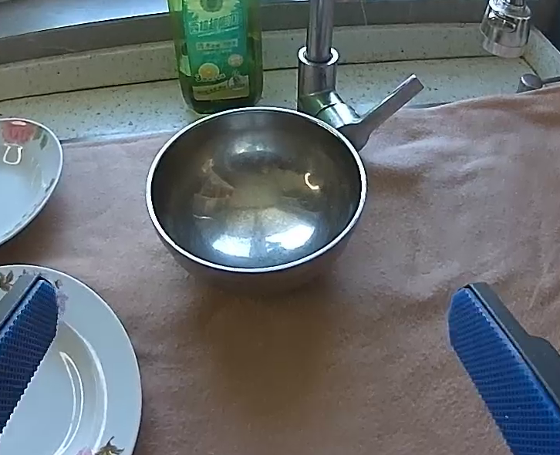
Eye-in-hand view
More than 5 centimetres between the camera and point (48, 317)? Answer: Yes
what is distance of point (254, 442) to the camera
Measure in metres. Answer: Roughly 0.278 metres
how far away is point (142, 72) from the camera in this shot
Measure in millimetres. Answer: Roughly 536 millimetres
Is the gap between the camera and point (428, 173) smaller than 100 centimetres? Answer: Yes
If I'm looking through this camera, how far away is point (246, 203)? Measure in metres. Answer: Roughly 0.340 metres
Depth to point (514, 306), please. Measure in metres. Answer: Roughly 0.329 metres
